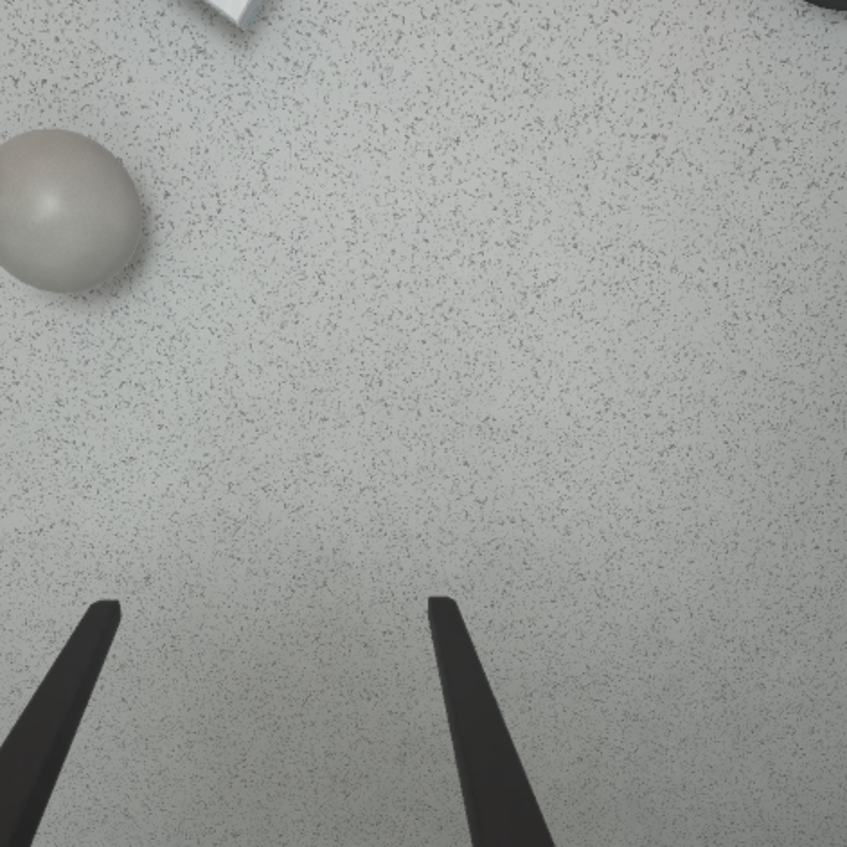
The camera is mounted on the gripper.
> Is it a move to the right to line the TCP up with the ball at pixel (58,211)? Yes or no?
no
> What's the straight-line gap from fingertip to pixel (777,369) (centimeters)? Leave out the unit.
32.7
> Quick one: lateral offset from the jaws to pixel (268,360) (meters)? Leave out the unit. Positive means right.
-0.020
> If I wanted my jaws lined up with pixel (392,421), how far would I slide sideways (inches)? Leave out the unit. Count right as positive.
1.6
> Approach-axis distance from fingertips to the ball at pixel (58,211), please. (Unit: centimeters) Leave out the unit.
16.8
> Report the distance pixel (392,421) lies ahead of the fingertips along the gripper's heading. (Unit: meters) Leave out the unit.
0.231
